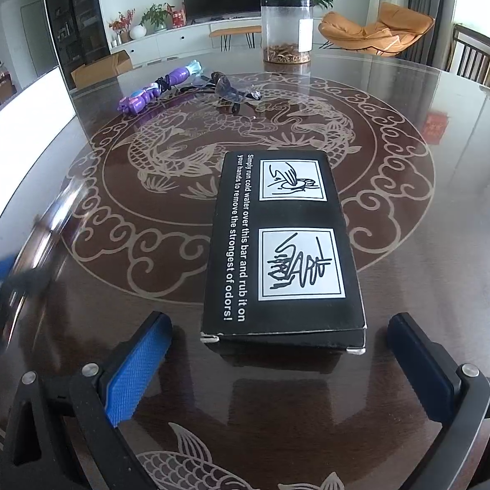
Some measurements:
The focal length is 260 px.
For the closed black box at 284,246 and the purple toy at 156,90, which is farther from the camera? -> The purple toy.
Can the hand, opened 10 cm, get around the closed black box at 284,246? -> Yes.
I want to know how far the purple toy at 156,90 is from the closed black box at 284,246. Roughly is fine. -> Approx. 29 cm.
